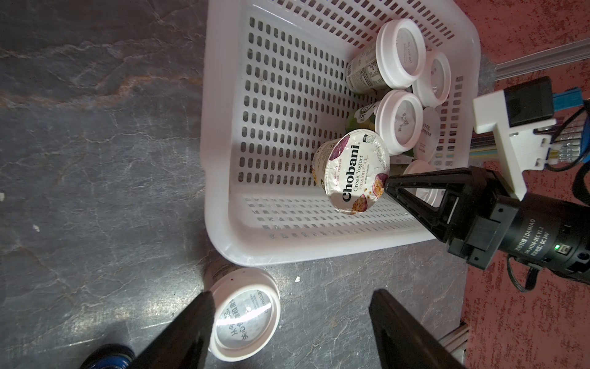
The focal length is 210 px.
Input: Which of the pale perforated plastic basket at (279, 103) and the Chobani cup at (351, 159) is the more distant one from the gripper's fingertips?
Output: pale perforated plastic basket
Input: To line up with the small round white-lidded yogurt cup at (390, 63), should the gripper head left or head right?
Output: right
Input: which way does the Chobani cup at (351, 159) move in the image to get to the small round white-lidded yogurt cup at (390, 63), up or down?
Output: up
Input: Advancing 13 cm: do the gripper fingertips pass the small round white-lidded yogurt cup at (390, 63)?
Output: No
